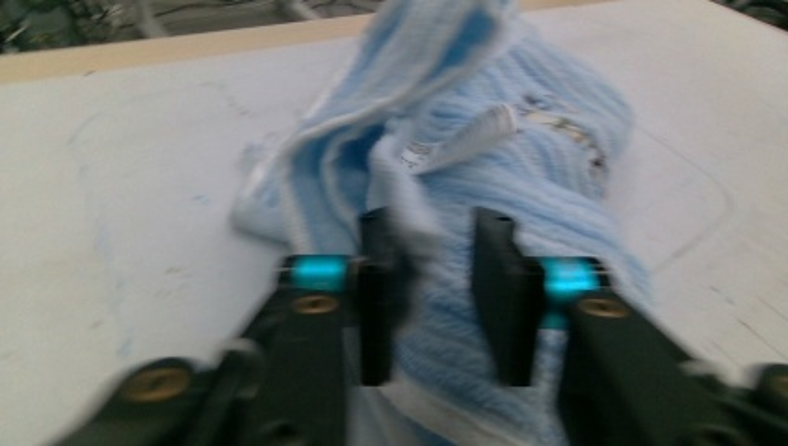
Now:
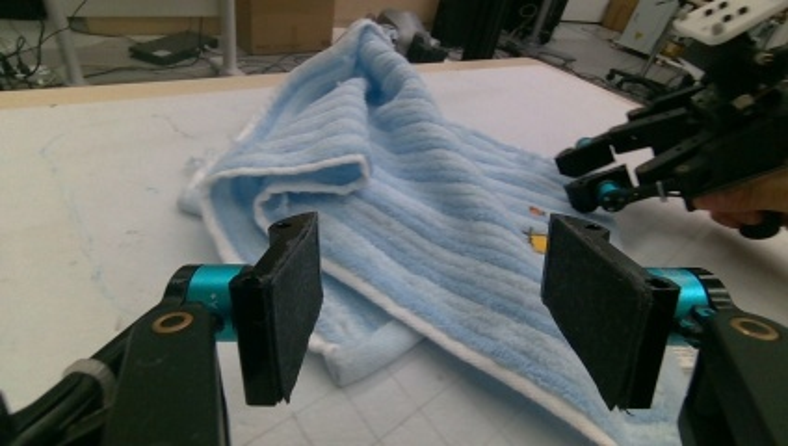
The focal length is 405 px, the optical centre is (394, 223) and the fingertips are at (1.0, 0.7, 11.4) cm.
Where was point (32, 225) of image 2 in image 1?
[51, 257]
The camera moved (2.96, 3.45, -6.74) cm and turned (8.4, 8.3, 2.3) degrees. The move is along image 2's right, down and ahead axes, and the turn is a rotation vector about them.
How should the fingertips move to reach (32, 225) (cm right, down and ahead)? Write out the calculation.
In image 1: (51, 257)
Lens distortion: small
Corrected for the turn = (51, 257) rotated by (-8.4, -8.3, -2.3) degrees = (-74, 346)
Shift in y = 346 - 225 = 121 px
Pixels from centre = 346 - 223 = 123 px
Depth = (focal length × move down - pixels from centre × move ahead) / shift = (405 × 3.45 - 123 × (-6.74)) / 121 = (1397.25 - (-829.02)) / 121 = 2226.27 / 121 = 18.4 cm
Right of the camera ≈ -16.6 cm
Down from the camera ≈ 0.1 cm
Offset = (right, down, depth) - fingertips = (-16.6, 0.1, 18.4) - (1.0, 0.7, 11.4) = (-17.6, -0.6, 7.0) cm
Between the fingers? no
